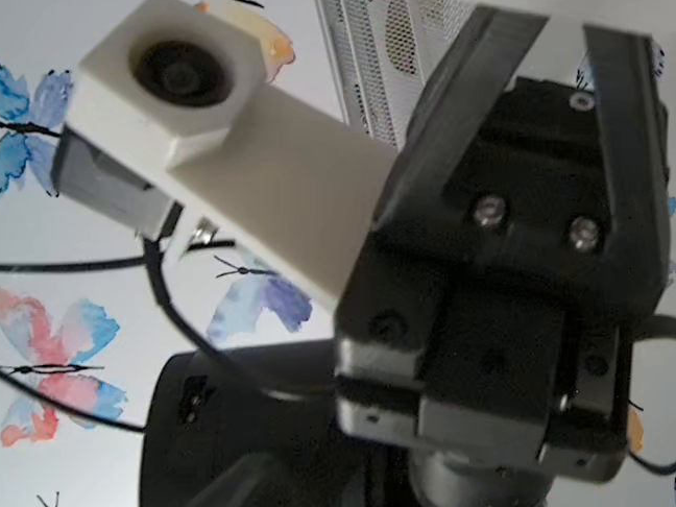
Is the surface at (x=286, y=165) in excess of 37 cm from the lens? nope
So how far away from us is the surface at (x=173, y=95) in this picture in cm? 17.2 cm
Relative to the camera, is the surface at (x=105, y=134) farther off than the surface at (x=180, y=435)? nope
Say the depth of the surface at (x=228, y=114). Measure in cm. 17.3 cm
